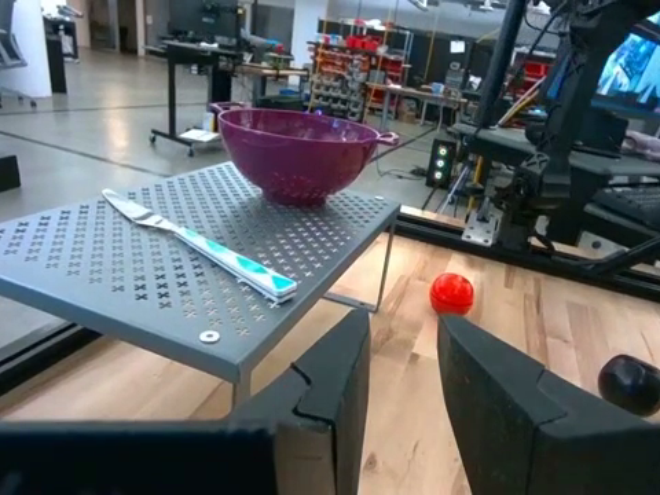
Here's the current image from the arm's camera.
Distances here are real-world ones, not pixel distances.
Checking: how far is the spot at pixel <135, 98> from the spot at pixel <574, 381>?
Around 466 cm, point to point.
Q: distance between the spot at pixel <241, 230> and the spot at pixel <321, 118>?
18 cm or so.
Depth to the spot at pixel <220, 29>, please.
Estimated at 340 cm.
